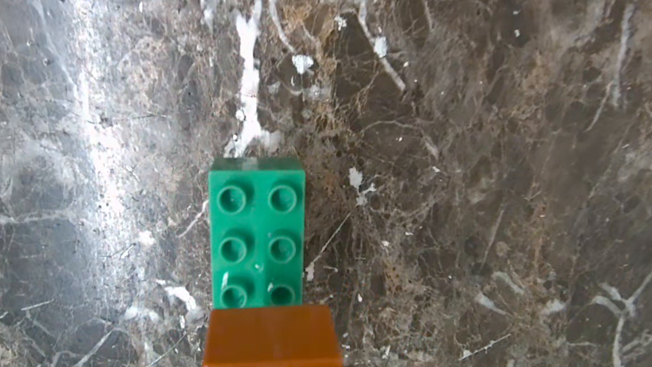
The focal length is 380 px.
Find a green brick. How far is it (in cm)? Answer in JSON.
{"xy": [256, 188], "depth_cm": 12.4}
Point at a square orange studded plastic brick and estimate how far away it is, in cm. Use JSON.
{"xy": [271, 366], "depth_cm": 8.6}
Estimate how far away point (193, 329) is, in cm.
22.2
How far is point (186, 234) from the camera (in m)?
0.208
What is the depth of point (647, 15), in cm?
19.5
